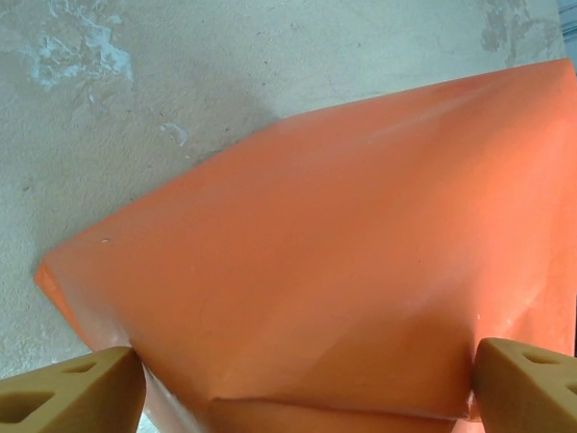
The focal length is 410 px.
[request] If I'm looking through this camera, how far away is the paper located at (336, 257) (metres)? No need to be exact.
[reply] 0.08 m
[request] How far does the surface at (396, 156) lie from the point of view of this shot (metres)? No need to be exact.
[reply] 0.11 m
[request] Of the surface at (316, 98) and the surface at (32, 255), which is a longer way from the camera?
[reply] the surface at (316, 98)
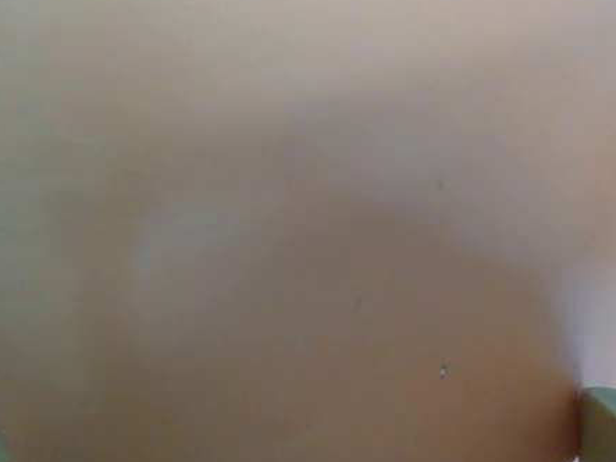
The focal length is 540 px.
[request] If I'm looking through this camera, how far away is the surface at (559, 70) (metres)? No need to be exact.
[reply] 0.09 m
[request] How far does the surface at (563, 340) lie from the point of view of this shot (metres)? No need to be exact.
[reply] 0.09 m
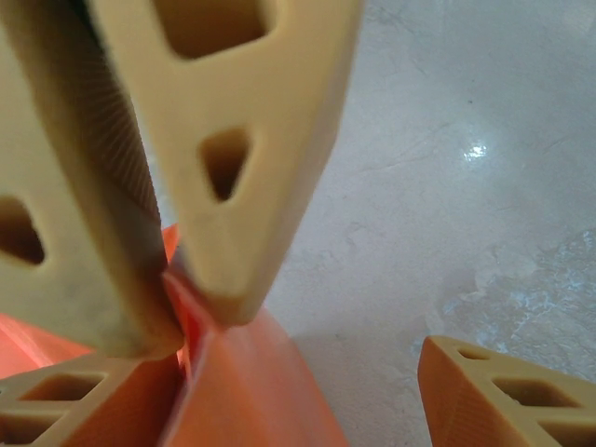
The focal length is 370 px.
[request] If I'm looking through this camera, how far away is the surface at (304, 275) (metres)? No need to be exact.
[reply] 0.26 m
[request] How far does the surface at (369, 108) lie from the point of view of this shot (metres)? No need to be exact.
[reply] 0.33 m
